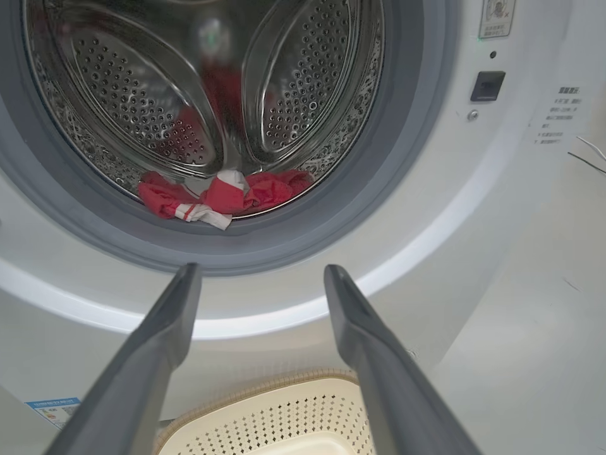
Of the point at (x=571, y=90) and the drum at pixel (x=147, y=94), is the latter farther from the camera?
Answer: Yes
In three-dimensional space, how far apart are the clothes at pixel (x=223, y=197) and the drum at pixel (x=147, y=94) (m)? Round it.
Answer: Around 0.33 meters
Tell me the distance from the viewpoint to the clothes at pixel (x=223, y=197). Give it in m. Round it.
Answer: Around 0.32 meters
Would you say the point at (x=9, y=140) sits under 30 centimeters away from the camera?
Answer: Yes
